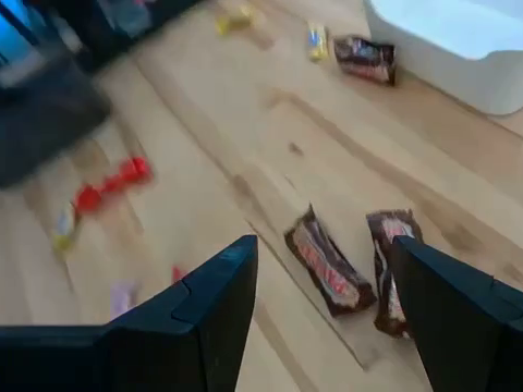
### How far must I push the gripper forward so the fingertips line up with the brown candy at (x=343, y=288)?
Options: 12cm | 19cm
12cm

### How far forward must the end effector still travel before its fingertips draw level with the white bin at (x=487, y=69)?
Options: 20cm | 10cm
20cm

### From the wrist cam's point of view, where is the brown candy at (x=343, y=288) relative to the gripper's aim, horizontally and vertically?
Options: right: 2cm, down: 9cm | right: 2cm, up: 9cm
right: 2cm, down: 9cm

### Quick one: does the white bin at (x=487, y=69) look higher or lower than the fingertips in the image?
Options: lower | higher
higher

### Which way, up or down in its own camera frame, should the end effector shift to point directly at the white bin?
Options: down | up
up

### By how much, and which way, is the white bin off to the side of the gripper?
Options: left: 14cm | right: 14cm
right: 14cm

